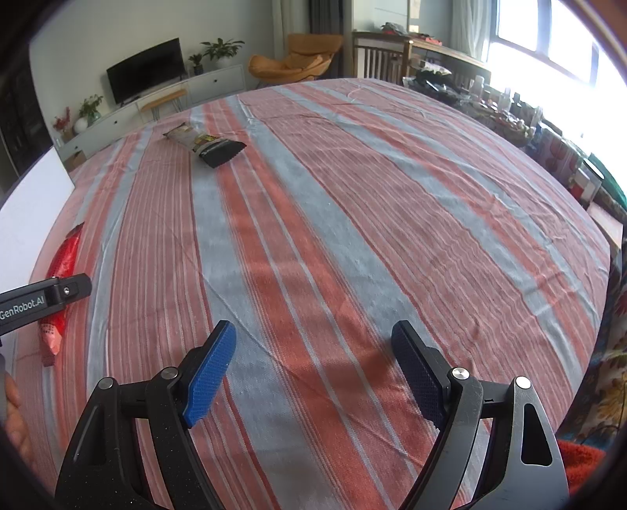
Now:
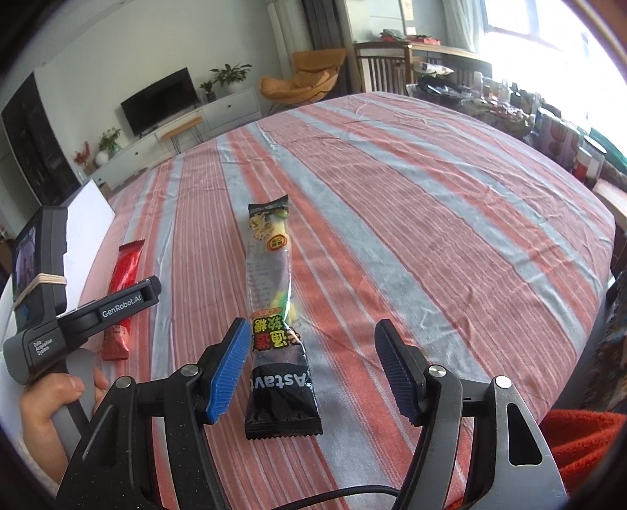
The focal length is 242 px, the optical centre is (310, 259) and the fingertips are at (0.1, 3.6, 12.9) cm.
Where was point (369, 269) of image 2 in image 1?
[354, 287]
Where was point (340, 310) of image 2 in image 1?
[312, 341]
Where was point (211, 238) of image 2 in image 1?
[161, 225]
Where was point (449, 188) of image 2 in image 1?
[452, 191]
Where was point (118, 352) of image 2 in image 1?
[48, 356]
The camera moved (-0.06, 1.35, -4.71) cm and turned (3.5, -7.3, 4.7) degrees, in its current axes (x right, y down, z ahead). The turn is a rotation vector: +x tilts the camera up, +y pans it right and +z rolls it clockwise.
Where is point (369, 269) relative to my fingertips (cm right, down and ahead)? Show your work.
Match in image 1: (354, 287)
Lens distortion: small
Corrected for the turn = (354, 287) rotated by (-3.5, 7.3, -4.7) degrees = (390, 298)
Shift in y = 298 - 269 = 29 px
Pixels from centre = 298 - 259 = 39 px
Depth = (focal length * move down - pixels from centre * move ahead) / shift = (242 * 1.35 - 39 * (-4.71)) / 29 = (326.7 - (-183.69)) / 29 = 510.39 / 29 = 17.6 cm
Right of the camera = (x - centre x) * depth / focal length = (369 - 310) * 17.6 / 242 = 4.3 cm
Down from the camera = (y - centre y) * depth / focal length = (269 - 259) * 17.6 / 242 = 0.7 cm
Offset = (right, down, depth) - fingertips = (4.3, 0.7, 17.6) - (0.1, 3.6, 12.9) = (4.2, -2.9, 4.7) cm
Would closing now pinch that exact spot? no
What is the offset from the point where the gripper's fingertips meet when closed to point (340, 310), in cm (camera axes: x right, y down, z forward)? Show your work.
Match in image 1: (312, 341)
Lens distortion: small
Corrected for the turn = (312, 341) rotated by (-3.5, 7.3, -4.7) degrees = (351, 357)
Shift in y = 357 - 310 = 47 px
Pixels from centre = 357 - 259 = 98 px
Depth = (focal length * move down - pixels from centre * move ahead) / shift = (242 * 1.35 - 98 * (-4.71)) / 47 = (326.7 - (-461.58)) / 47 = 788.28 / 47 = 16.8 cm
Right of the camera = (x - centre x) * depth / focal length = (340 - 310) * 16.8 / 242 = 2.1 cm
Down from the camera = (y - centre y) * depth / focal length = (310 - 259) * 16.8 / 242 = 3.5 cm
Offset = (right, down, depth) - fingertips = (2.1, 3.5, 16.8) - (0.1, 3.6, 12.9) = (2.0, -0.1, 3.9) cm
Would closing now pinch that exact spot? no
